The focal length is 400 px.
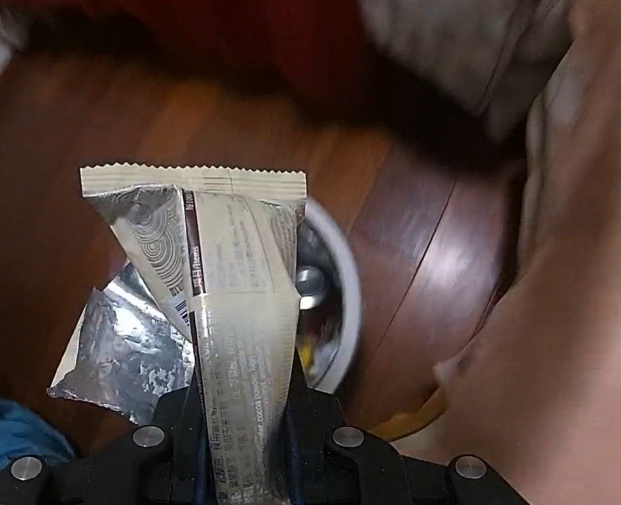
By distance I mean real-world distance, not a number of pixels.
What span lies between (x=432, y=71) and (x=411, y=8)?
90 mm

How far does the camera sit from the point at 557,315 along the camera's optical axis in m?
0.188

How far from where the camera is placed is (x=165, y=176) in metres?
0.118

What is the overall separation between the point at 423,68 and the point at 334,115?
0.830 ft

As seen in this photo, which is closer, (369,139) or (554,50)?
(554,50)

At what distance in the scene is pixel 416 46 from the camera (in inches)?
16.57

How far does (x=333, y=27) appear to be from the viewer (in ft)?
1.499

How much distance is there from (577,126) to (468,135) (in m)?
0.373

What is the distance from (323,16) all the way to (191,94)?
435 millimetres

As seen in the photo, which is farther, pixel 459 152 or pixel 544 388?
pixel 459 152

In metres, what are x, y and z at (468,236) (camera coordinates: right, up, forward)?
(0.242, 0.024, 0.582)

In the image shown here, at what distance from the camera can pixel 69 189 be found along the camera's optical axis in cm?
82.3

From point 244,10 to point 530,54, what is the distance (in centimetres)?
38.6

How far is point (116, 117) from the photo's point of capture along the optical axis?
830 mm

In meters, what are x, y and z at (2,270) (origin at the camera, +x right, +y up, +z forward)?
(-0.807, -0.046, 0.837)

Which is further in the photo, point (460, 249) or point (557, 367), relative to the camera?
point (460, 249)

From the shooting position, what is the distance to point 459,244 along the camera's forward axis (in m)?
0.584

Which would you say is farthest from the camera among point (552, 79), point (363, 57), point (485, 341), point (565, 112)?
point (363, 57)

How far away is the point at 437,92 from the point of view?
64.0 centimetres

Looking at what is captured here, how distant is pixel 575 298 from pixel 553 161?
0.220 m

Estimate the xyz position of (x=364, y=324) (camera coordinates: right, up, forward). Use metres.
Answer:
(0.083, -0.106, 0.595)

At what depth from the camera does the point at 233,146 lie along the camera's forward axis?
28.42 inches

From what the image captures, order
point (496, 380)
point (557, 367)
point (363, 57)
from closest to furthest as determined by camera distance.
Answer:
1. point (557, 367)
2. point (496, 380)
3. point (363, 57)
